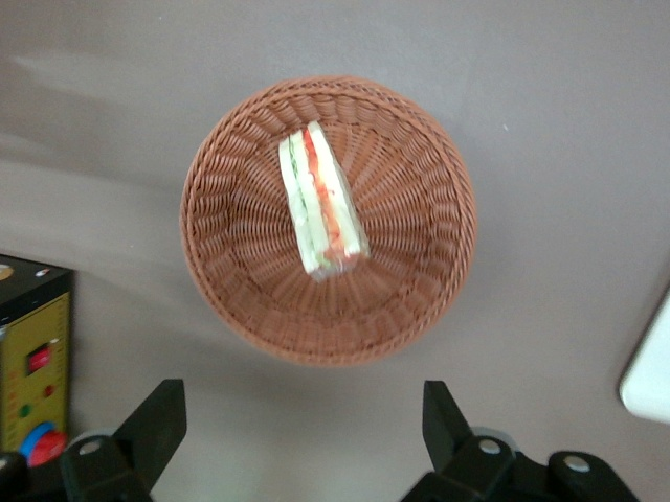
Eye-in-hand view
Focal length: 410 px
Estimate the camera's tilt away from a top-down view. 15°
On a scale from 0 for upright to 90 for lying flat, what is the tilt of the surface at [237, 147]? 37°
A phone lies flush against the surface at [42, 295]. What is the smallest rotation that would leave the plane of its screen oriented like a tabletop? 89°
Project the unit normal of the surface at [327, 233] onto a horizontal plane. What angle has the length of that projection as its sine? 42°
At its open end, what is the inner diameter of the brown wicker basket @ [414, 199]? 27 cm
